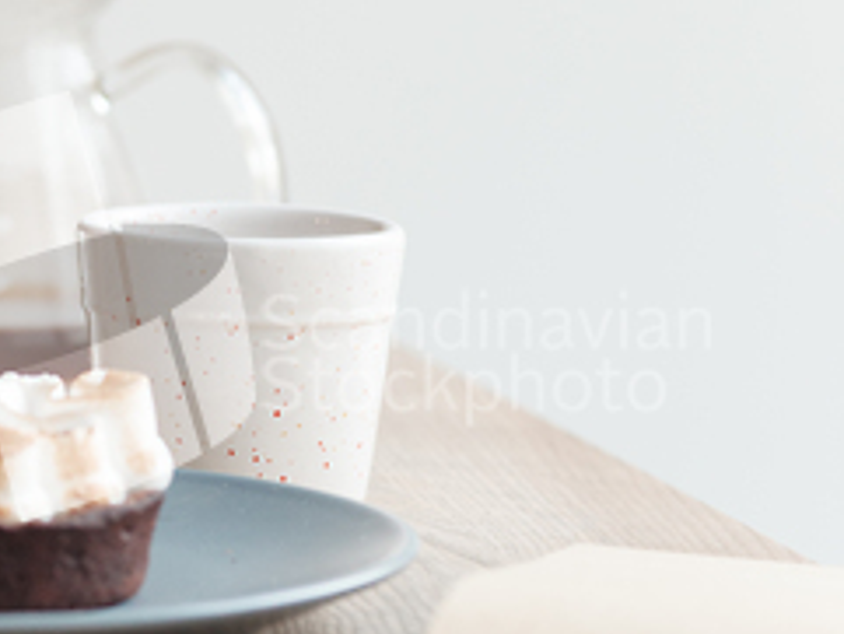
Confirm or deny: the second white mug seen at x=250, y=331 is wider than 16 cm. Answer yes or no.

No

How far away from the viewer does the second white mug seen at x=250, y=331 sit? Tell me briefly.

About 72.0 cm.

